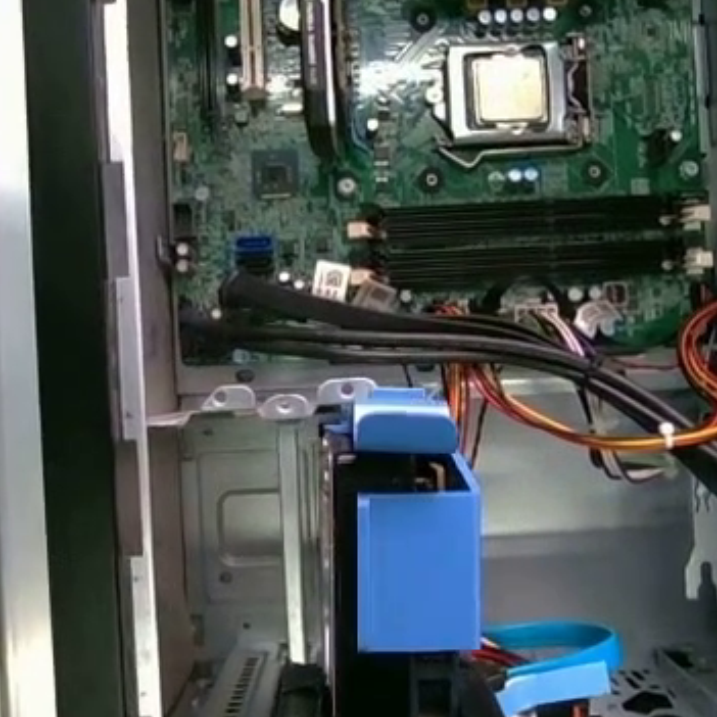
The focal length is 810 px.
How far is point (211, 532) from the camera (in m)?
0.382
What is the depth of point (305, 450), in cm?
23.9
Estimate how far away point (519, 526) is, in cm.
38.3
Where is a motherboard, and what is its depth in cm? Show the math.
Position in the image: (434, 84)
Opposite edges: (168, 114), (697, 114)
Size in the image = 697 - 168 = 529 px
Actual size ~ 24.3 cm
Depth = focal length * actual size / size in the image = 810 * 24.3 / 529 = 37.2 cm
